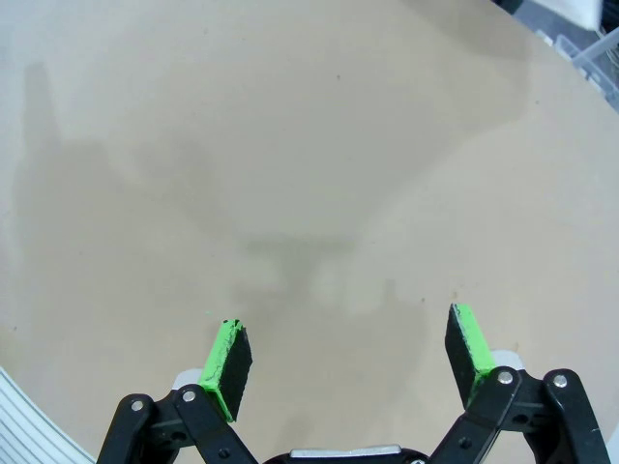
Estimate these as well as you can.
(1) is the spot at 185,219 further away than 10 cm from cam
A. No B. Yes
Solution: B
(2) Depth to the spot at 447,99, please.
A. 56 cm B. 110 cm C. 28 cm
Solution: C
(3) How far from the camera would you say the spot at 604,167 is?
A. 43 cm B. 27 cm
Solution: B
